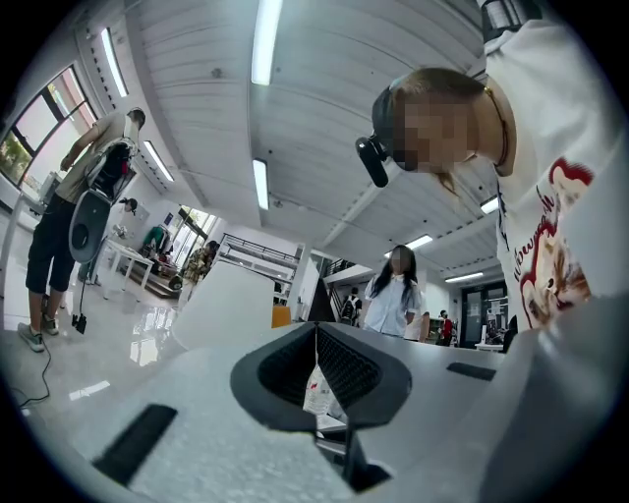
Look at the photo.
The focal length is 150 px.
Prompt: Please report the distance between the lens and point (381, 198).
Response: 7.7 feet

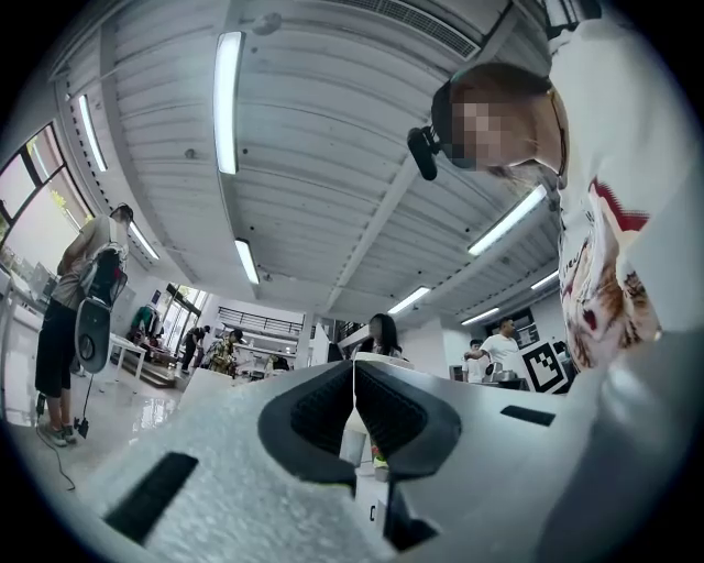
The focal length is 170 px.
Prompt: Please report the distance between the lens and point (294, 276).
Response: 11.1 feet

